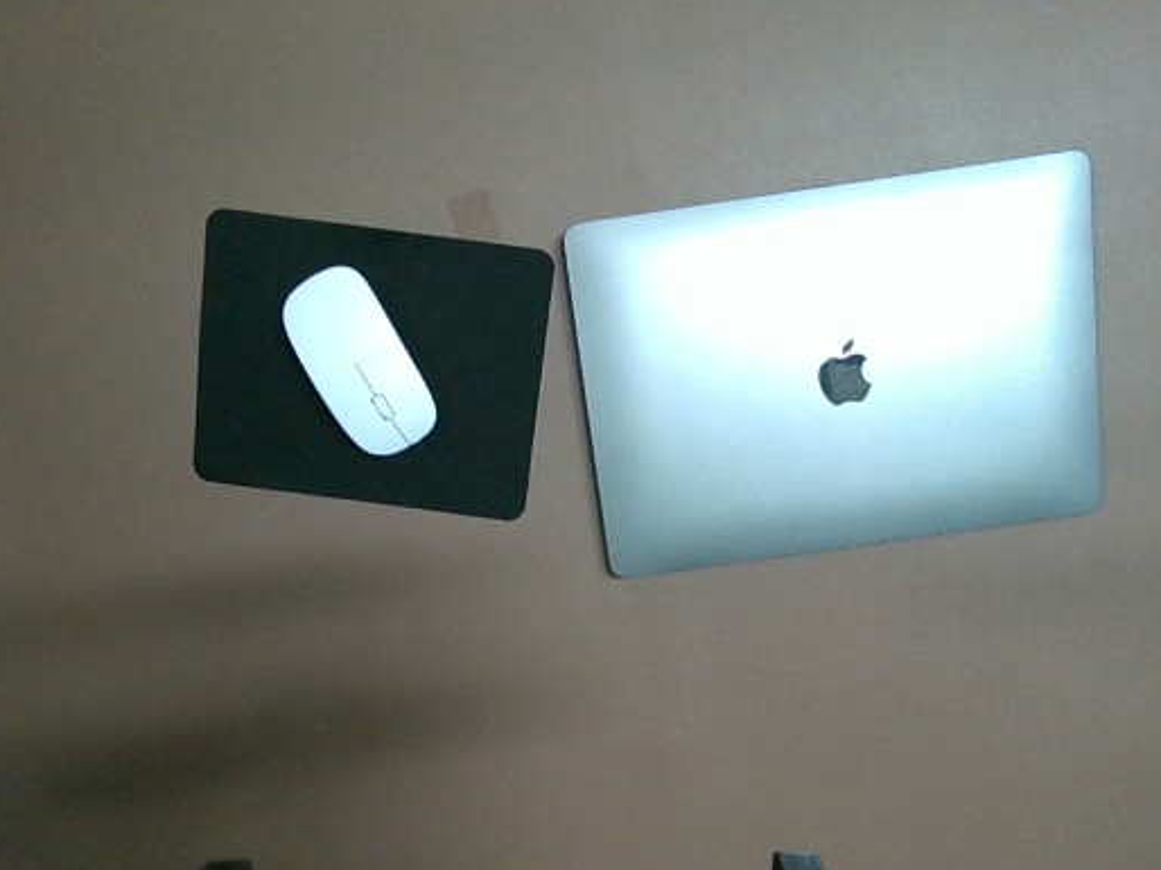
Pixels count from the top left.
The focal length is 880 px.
How far away does the laptop at [834, 367] sit from the point where this was shot (cm)? Round it. Return JSON. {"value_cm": 52}
In this image, is the laptop at [834, 367] narrower than 40 centimeters? Return JSON. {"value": true}
How big is the laptop at [834, 367] along its longest side (cm)? Round it. Return JSON. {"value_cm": 30}
